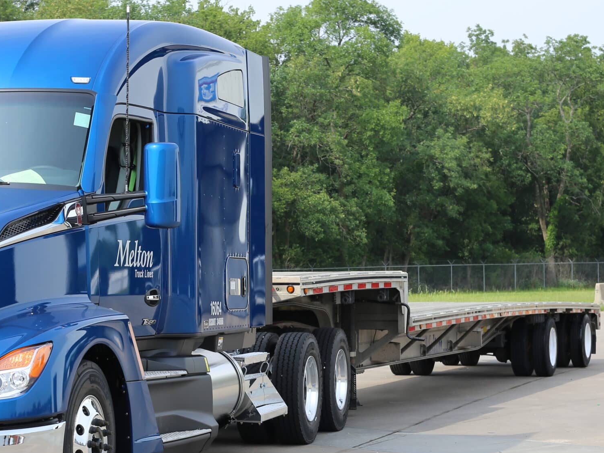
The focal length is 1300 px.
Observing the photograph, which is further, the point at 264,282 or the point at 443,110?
the point at 443,110

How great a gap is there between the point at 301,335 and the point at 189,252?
2635mm

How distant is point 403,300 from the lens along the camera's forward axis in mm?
14673

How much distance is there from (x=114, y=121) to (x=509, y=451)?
16.2 feet

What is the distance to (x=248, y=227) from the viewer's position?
11468mm

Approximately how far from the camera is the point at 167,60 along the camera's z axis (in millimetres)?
10139

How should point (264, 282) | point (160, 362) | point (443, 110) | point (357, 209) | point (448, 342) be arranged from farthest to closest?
point (443, 110)
point (357, 209)
point (448, 342)
point (264, 282)
point (160, 362)

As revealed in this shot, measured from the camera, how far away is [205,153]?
10.6 m

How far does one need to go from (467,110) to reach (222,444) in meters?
62.2

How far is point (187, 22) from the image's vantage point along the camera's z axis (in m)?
68.8

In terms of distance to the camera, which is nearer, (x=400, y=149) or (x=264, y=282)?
(x=264, y=282)

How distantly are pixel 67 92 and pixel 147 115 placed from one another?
808 millimetres

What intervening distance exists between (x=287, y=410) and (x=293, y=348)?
71cm

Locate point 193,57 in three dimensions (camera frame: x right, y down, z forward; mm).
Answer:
(-870, -1358, 10522)

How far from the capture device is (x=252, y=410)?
36.0 feet

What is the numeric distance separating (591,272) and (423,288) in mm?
15647

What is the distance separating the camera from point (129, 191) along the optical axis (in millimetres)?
9292

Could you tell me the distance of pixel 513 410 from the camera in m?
15.1

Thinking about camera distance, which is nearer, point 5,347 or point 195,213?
point 5,347

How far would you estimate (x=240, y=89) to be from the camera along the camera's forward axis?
1155 cm

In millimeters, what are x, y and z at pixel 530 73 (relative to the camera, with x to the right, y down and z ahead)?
(13946, -9298, 81238)

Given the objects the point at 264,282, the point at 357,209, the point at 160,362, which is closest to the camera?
the point at 160,362

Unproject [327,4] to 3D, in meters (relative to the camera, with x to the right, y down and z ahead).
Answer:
(1.30, -11.76, 69.89)
